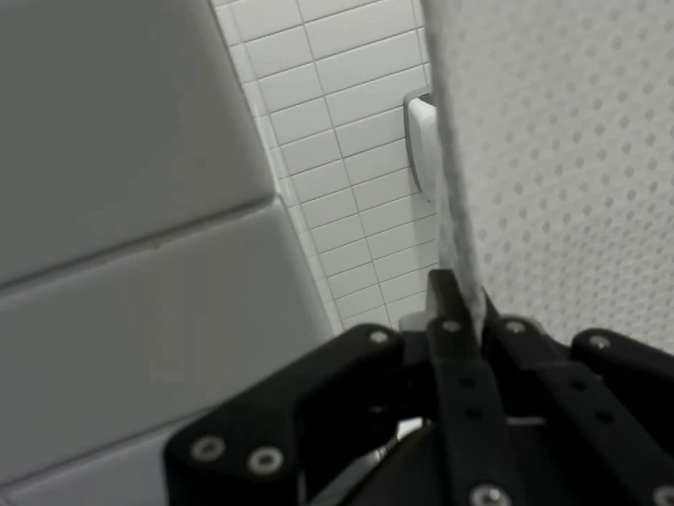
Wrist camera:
Q: depth of the point at (336, 298)
A: 57.9 in
Q: Of the point at (408, 339) and the point at (89, 294), which has the smaller depth?
A: The point at (408, 339)
Q: Where along the depth axis is the point at (191, 268), counting from the camera?
A: 7.0 in
Q: Hey, which is nearer the camera, the point at (138, 216) or the point at (255, 344)?
A: The point at (138, 216)
Q: What depth would a depth sensor at the camera report for the point at (258, 255)?
A: 7.0 in
Q: Say how far the point at (255, 344) is from the point at (336, 298).
A: 50.3 in
